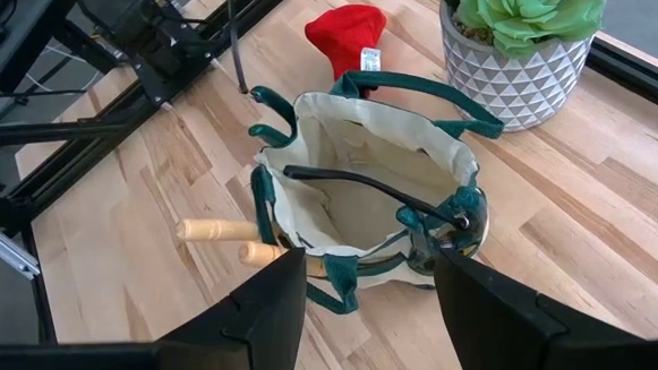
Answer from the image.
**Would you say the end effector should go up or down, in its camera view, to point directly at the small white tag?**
up

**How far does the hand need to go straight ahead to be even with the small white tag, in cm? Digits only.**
35.5

